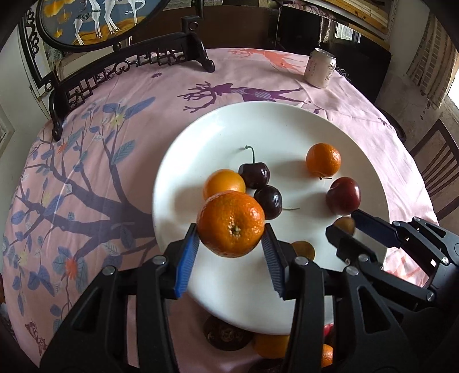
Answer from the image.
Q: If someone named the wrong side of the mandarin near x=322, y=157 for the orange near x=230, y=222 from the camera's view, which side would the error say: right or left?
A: Right
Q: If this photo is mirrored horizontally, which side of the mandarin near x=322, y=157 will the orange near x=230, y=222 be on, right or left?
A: Right
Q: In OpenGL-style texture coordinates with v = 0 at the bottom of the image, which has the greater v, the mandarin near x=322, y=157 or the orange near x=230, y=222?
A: The mandarin
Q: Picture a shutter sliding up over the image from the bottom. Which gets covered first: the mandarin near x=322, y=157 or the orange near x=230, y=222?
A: The orange
